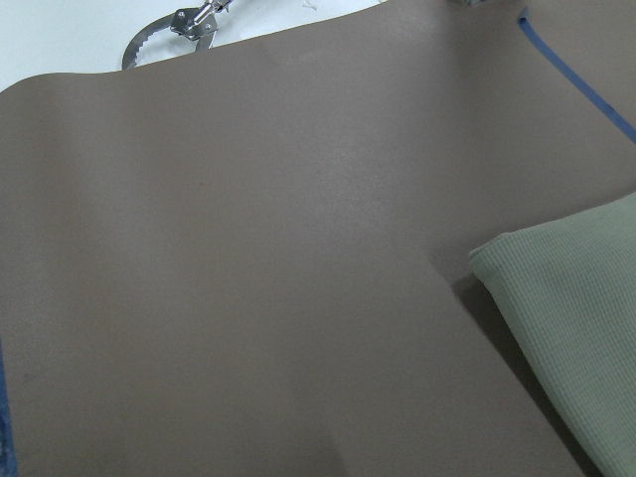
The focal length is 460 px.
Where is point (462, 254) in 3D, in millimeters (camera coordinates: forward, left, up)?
(257, -80, -8)

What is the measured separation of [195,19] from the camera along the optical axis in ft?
1.644

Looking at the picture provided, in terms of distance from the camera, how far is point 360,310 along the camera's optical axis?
0.237m

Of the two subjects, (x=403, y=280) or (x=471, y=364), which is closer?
(x=471, y=364)

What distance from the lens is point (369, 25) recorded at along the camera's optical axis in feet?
1.182

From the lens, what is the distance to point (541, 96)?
0.326 metres

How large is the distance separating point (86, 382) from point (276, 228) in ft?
0.396

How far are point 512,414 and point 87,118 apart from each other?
299 mm

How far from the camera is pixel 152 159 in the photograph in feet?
0.928

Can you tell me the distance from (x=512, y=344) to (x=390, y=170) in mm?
122

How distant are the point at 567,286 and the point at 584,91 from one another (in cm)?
16.5

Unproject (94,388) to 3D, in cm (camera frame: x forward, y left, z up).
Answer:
(21.3, 10.3, -6.8)

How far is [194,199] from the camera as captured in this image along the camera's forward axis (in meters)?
0.269

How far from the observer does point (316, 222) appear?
26.4 cm

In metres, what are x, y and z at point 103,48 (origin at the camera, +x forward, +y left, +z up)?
(0.495, 0.230, 0.207)

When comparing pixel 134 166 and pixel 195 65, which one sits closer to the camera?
pixel 134 166

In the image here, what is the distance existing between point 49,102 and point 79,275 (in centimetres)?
13.5

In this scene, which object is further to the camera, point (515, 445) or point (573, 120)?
point (573, 120)

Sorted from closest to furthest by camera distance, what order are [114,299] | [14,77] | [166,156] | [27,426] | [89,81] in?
[27,426], [114,299], [166,156], [89,81], [14,77]

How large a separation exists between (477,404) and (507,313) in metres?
0.051

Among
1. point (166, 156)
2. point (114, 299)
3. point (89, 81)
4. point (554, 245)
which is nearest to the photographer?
point (114, 299)

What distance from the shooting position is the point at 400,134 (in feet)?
0.992

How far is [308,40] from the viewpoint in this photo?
0.348m
